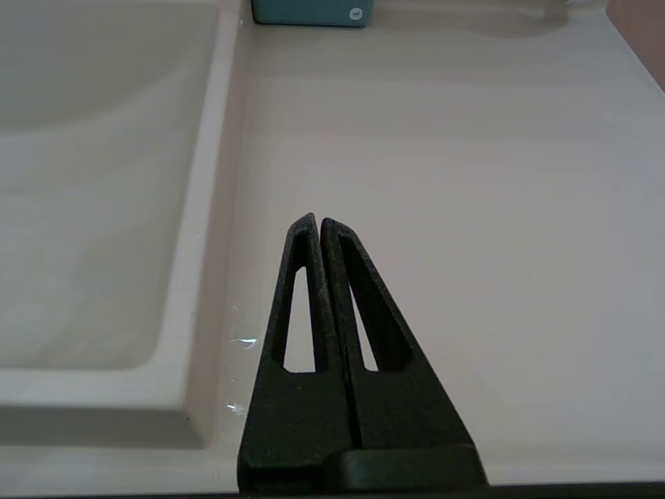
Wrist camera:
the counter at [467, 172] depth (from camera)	34.5 cm
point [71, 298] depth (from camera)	29.9 cm
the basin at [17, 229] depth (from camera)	33.6 cm
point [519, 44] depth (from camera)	44.6 cm
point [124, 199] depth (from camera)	33.9 cm
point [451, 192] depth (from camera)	33.3 cm
